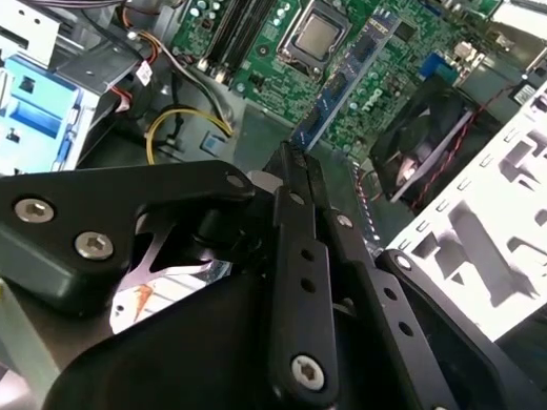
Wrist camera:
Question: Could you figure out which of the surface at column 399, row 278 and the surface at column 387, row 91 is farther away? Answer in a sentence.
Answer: The surface at column 387, row 91 is deeper.

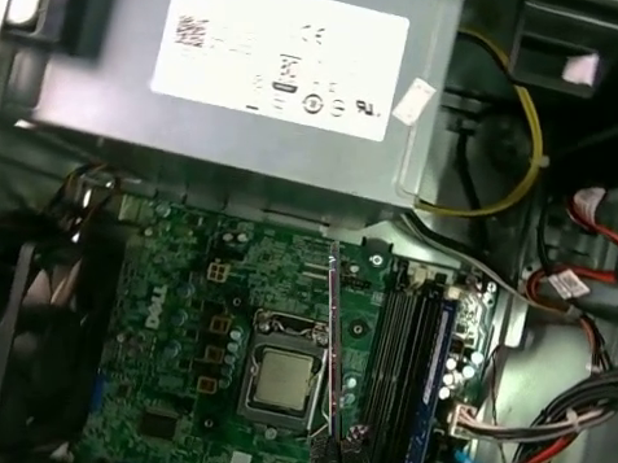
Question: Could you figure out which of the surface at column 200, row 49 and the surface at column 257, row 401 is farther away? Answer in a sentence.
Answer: The surface at column 257, row 401 is deeper.

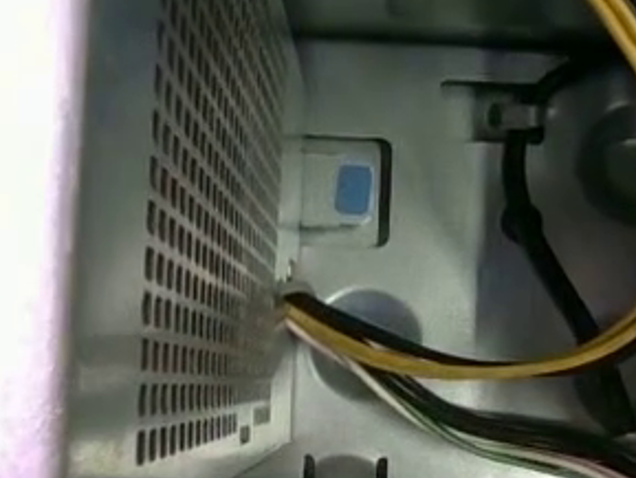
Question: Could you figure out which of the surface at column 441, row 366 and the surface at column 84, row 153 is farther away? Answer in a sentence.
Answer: The surface at column 441, row 366 is deeper.

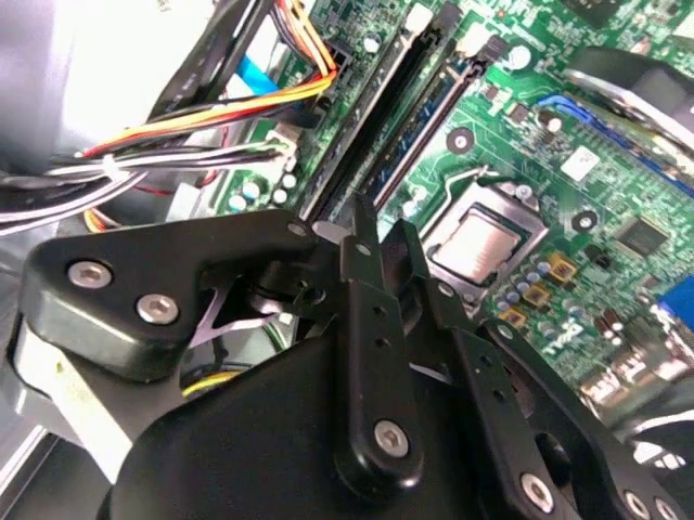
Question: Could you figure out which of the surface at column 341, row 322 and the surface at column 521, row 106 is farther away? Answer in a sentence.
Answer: The surface at column 521, row 106 is deeper.

